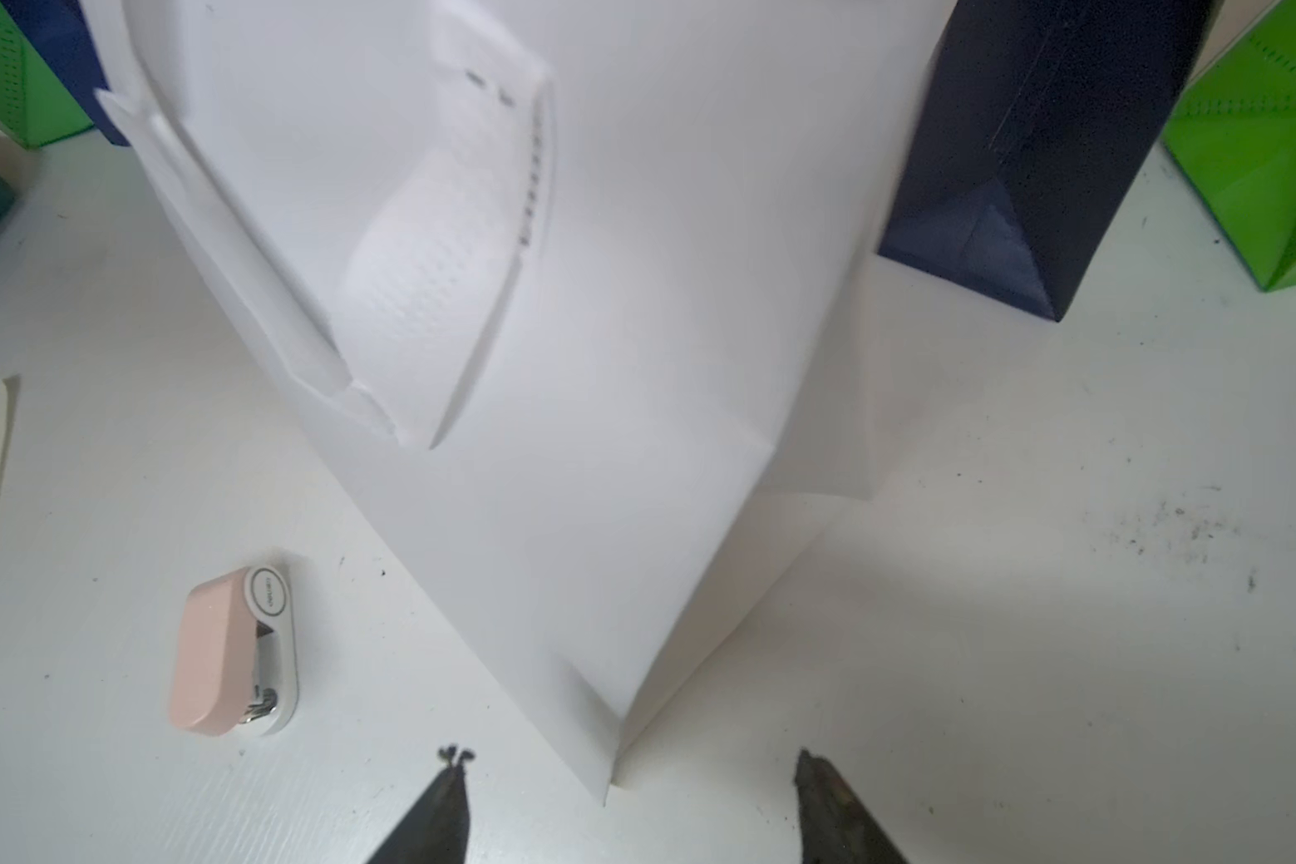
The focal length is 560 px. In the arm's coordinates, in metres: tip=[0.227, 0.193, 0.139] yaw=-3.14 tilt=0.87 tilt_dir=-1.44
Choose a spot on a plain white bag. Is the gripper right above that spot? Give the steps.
Plain white bag: at (519, 212)
Spot straight below the gripper: (677, 764)
Gap right in the picture ≈ -0.007 m
Gap up in the picture ≈ 0.068 m
Picture right, in the arm's axes = (cos(yaw), sin(yaw)) = (cos(-3.14), sin(-3.14)) = (-1.000, -0.002)
Picture up, in the arm's axes = (-sin(yaw), cos(yaw)) = (0.002, -1.000)
Move = gap right × picture right + gap up × picture up = -0.007 × (-1.000, -0.002) + 0.068 × (0.002, -1.000) = (0.007, -0.068) m
Target = tip + move = (0.227, 0.193) + (0.007, -0.068) = (0.234, 0.125) m
Distance to move = √(0.007² + (-0.068)²) = 0.068 m
Lined up (within 0.02 m)? 0.068 ≥ 0.02, so no
